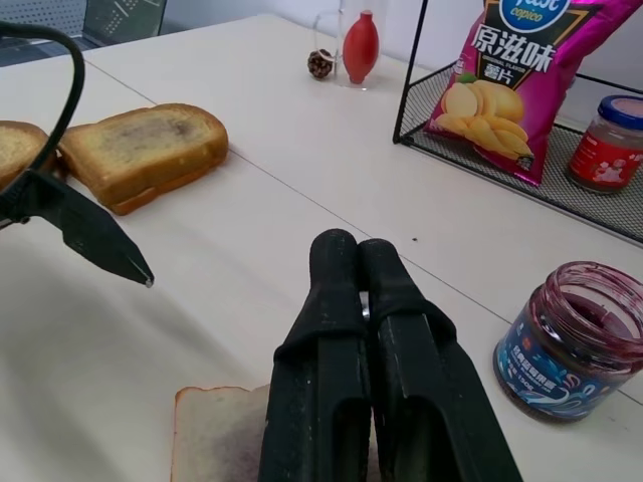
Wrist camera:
1. Give the depth of point (201, 178) relative to the camera. Round it.
about 37 centimetres
2. Which one is farther, camera-wise: the jar located at (577, 337) or point (326, 270)?
the jar located at (577, 337)
3. How far is the jar located at (577, 337) away from point (403, 276)? Round it.
about 15 centimetres
4. Distance of point (632, 123) from the lens? Round it.
about 35 centimetres
5. As seen in the photo, which lies farther from the camera: point (413, 156) or point (403, 276)?
point (413, 156)
6. How far off is point (632, 123) from point (201, 178)? Round it.
about 39 centimetres
7. In the actual world, point (326, 270) is how far from point (247, 160)? Round it.
about 33 centimetres
8. Please report the distance between the lens and point (470, 83). Round it.
about 37 centimetres
